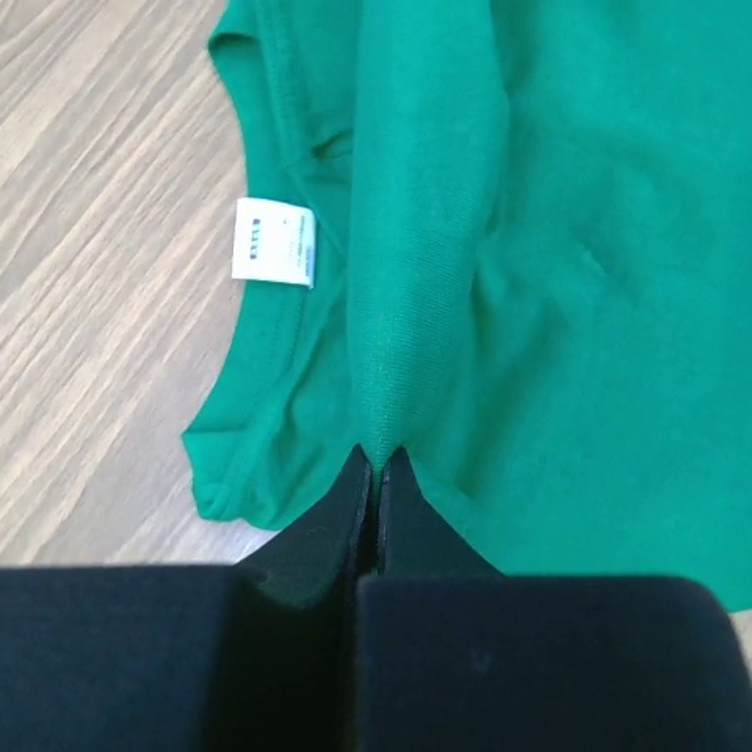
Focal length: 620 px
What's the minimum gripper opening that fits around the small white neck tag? Around 3.0cm
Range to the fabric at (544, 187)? Around 22.8cm
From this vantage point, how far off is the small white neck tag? Around 23.5cm
